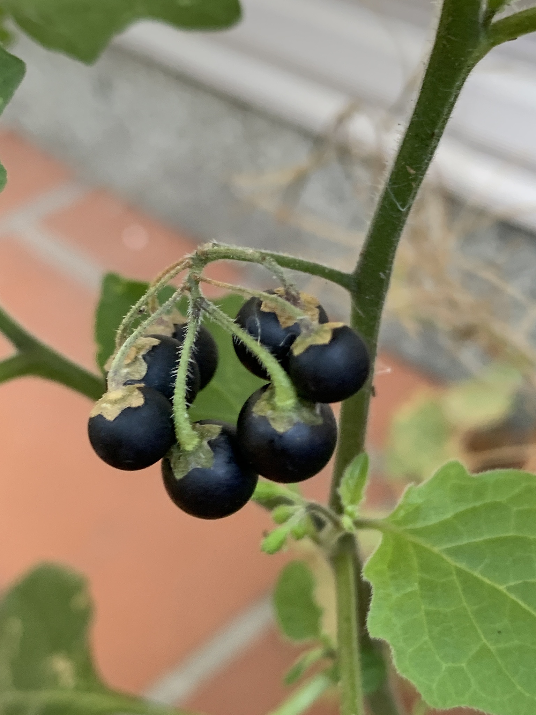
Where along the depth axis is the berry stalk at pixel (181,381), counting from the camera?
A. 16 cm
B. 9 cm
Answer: B
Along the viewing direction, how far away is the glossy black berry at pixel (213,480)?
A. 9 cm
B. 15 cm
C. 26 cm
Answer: A
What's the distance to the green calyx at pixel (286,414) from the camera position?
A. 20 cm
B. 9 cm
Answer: B
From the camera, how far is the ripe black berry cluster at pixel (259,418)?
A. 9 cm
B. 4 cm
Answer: A
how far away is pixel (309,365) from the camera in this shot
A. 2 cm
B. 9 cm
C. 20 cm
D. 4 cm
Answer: B
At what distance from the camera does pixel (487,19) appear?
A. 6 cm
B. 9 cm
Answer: B
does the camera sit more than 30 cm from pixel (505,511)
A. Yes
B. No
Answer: B
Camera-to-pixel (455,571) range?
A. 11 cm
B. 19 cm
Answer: A
